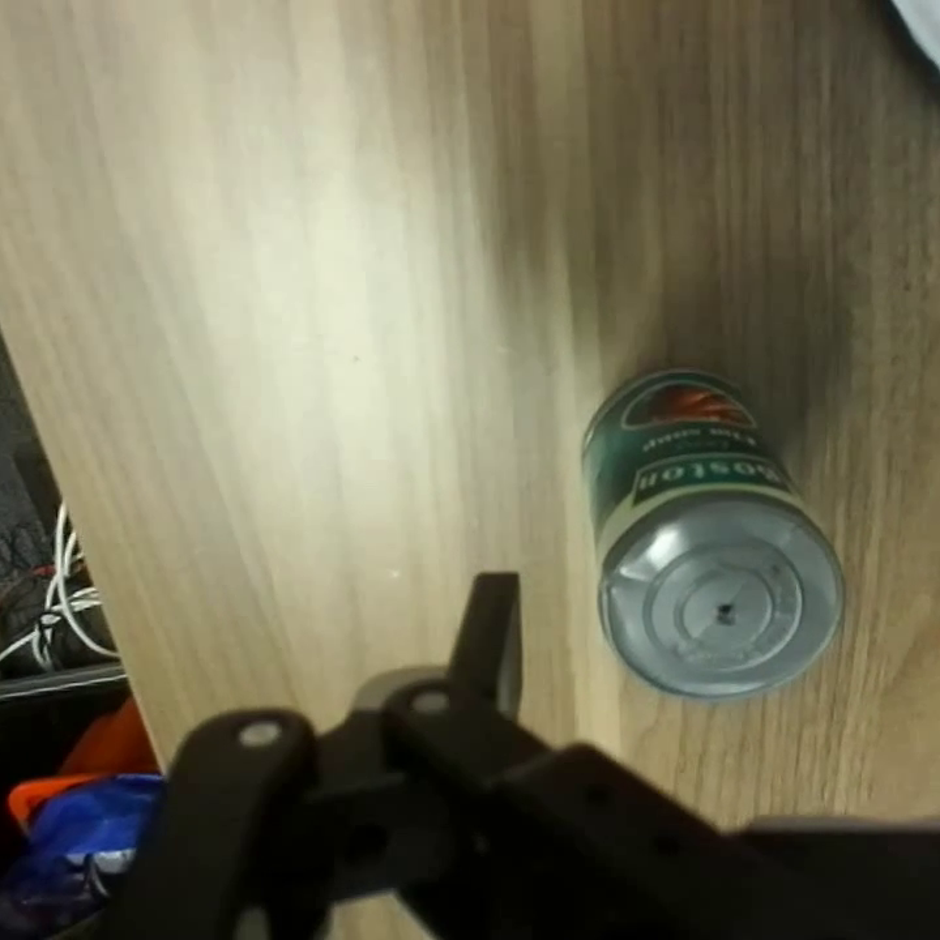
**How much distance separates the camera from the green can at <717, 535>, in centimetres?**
From the lens, the green can at <717, 535> is about 16.7 cm away.

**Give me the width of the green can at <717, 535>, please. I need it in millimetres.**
The green can at <717, 535> is approximately 41 mm in width.

